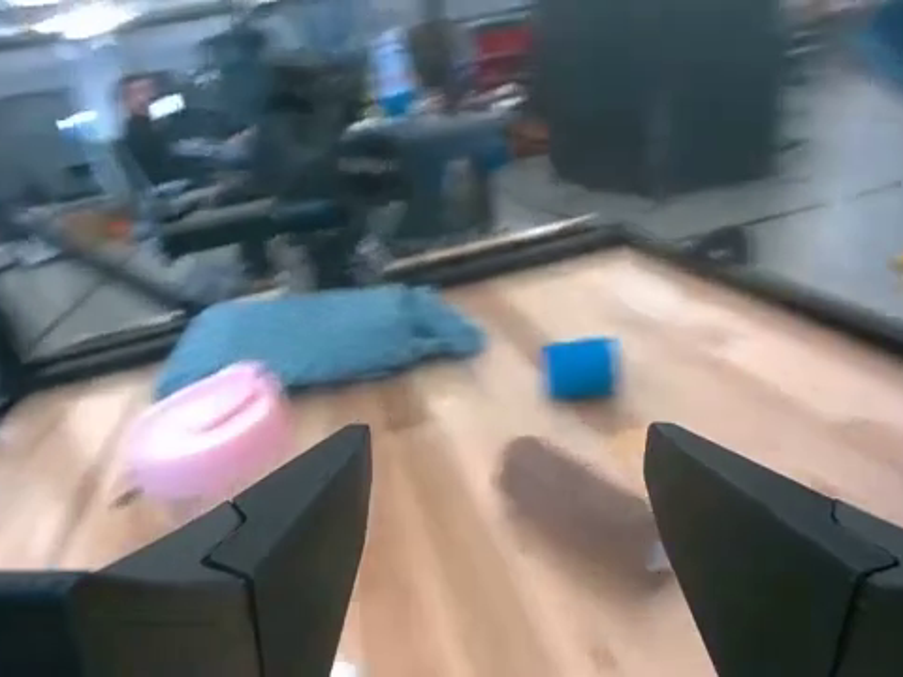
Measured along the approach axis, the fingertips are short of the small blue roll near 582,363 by 32.1cm.
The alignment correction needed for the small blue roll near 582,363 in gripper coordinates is 8.5cm right and 11.7cm down.
